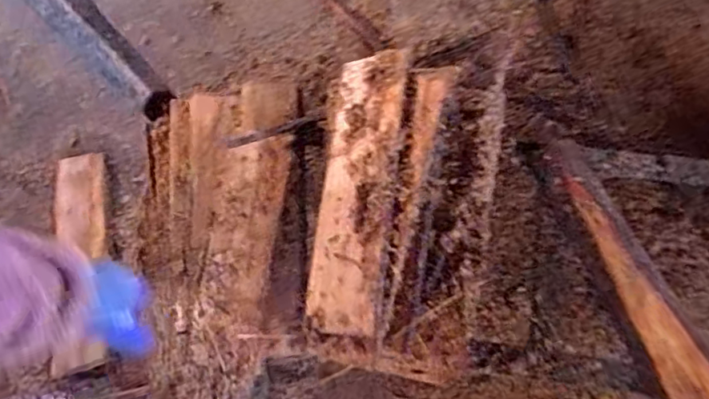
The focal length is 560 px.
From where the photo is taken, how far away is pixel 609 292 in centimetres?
109.0

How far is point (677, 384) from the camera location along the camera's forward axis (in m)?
0.844

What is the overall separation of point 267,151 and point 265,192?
82 mm

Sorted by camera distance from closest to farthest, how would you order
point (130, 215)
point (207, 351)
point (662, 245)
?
point (207, 351) < point (662, 245) < point (130, 215)

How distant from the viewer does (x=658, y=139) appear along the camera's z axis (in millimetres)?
1215

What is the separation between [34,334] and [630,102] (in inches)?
48.14

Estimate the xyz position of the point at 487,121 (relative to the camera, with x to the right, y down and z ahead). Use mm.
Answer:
(230, -135, 972)

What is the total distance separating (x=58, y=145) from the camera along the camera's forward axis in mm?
1335

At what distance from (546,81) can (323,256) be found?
0.718 m

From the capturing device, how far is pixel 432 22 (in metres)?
1.343

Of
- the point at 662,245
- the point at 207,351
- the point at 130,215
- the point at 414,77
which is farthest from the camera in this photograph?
the point at 130,215

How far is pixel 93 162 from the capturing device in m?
1.275

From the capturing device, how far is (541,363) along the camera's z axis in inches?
35.55

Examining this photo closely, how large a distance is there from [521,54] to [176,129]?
786 mm

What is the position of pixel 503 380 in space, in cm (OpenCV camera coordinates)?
(28.9, 35.0, 108.5)

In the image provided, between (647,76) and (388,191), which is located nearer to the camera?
(388,191)

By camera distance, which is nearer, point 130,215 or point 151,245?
point 151,245

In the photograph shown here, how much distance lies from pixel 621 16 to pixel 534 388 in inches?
34.67

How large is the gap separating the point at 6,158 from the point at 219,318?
0.821m

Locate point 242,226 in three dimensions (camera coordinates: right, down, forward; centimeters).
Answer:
(-18.4, 4.4, 92.1)

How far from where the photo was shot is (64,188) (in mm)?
1267

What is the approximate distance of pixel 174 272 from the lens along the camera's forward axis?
92.3cm

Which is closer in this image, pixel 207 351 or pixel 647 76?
pixel 207 351
